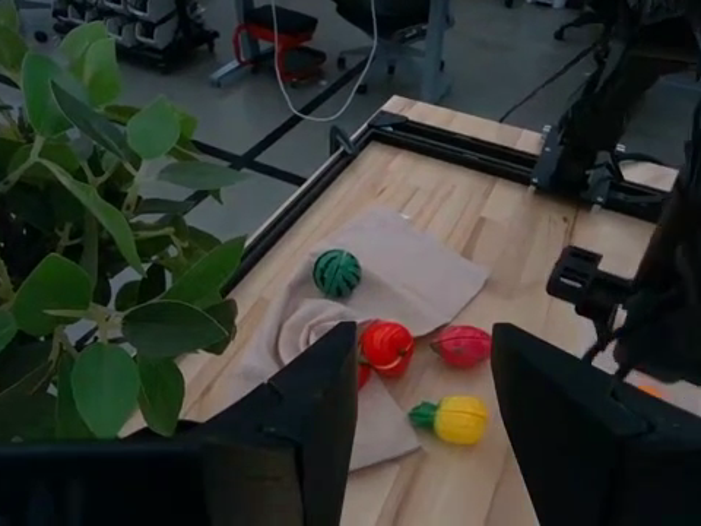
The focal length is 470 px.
Operator: What move do the gripper fingers need, in their own frame, to reach the green leaf at (107,385)?
[A] left 10 centimeters, down 3 centimeters, forward 3 centimeters [B] left 10 centimeters, up 3 centimeters, forward 3 centimeters [C] right 10 centimeters, up 3 centimeters, forward 3 centimeters [D] right 10 centimeters, down 3 centimeters, forward 3 centimeters
Robot: [A]
